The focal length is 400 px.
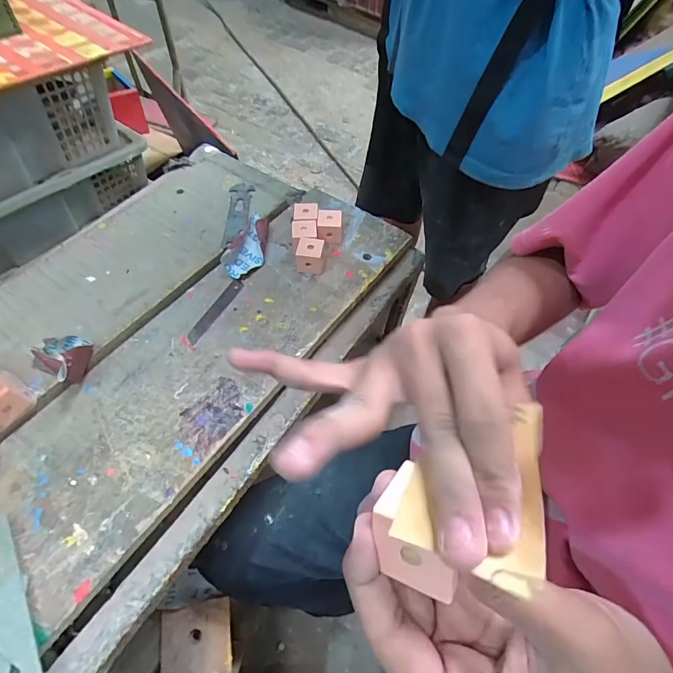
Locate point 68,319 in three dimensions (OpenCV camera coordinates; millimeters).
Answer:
(-311, -20, 477)

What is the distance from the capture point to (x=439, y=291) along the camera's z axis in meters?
0.78

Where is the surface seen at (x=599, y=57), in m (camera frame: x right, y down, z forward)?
(0.287, -0.304, 0.430)

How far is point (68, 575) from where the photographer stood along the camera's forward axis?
1.128ft

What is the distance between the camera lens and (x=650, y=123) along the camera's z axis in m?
1.61

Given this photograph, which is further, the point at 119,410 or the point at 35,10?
the point at 35,10

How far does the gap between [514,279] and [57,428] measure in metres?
0.45

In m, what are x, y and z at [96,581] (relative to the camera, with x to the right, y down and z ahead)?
(-0.199, 0.203, 0.344)

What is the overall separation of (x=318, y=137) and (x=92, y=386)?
5.665ft

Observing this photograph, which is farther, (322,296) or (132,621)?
(322,296)

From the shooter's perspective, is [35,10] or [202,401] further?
[35,10]

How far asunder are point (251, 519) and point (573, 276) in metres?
0.43

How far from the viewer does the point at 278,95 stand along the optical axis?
2010mm

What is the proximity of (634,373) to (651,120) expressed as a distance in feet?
6.54

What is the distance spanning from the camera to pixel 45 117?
62.2 cm

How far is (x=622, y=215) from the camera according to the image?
26.9 centimetres

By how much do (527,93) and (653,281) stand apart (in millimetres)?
301

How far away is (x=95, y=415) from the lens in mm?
416

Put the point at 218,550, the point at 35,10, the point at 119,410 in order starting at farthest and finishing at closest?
the point at 35,10
the point at 218,550
the point at 119,410

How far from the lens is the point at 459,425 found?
15.7 centimetres

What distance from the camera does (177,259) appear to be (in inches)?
20.74

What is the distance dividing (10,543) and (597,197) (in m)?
0.54

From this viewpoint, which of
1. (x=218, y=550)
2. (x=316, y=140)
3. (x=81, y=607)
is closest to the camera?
(x=81, y=607)
